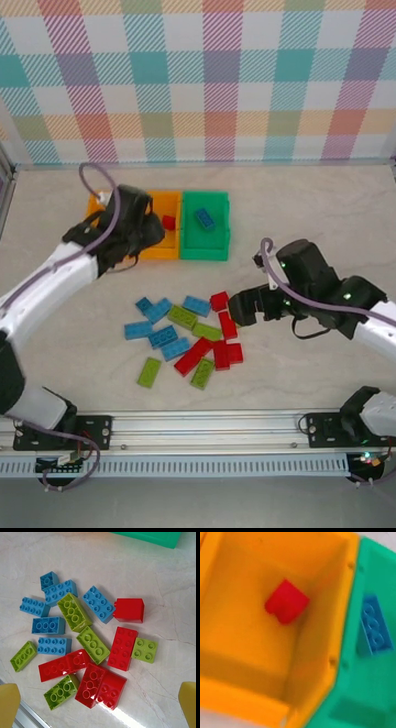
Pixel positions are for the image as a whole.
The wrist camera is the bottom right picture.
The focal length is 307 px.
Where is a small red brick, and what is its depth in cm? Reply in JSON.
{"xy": [286, 601], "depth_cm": 28.2}
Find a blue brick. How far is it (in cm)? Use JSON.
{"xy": [375, 625], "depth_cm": 32.4}
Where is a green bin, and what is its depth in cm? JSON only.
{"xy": [392, 718], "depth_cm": 31.8}
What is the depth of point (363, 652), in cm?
31.9
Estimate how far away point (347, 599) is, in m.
0.250
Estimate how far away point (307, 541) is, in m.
0.275
